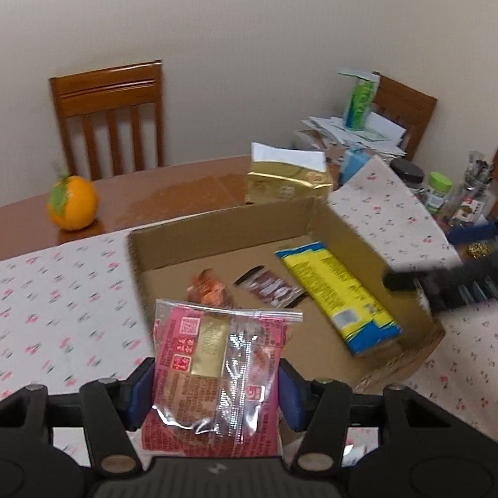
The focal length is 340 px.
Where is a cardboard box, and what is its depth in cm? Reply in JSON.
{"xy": [234, 240], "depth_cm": 41.0}
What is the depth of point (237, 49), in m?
1.011
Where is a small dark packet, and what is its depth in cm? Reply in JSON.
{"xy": [259, 281], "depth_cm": 37.1}
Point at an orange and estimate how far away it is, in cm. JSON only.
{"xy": [72, 206], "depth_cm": 42.1}
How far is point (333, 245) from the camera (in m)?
0.399
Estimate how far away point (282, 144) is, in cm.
138.2
